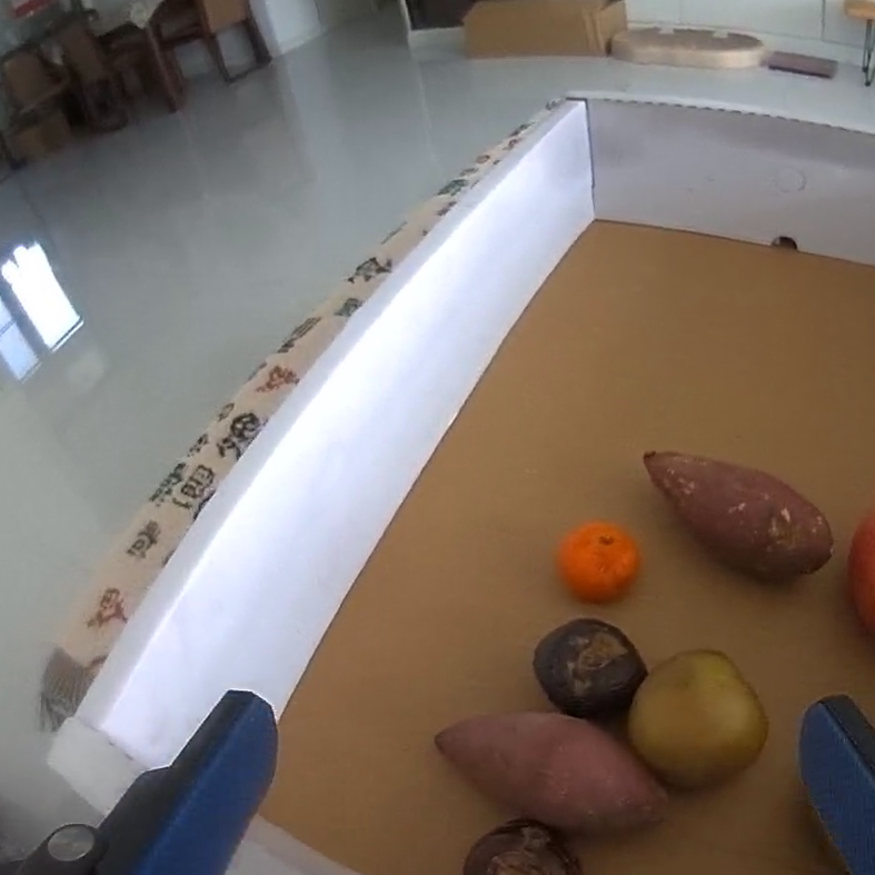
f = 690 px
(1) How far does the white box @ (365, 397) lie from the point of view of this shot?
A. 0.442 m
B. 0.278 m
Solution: B
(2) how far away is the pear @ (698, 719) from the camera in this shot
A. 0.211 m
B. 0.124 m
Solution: A
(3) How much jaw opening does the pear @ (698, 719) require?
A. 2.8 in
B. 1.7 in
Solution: B
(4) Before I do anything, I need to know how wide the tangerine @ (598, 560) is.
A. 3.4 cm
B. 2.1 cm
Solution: A
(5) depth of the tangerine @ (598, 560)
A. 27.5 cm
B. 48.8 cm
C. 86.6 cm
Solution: A
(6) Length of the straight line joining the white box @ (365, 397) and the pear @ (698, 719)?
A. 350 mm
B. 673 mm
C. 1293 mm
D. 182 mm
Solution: D
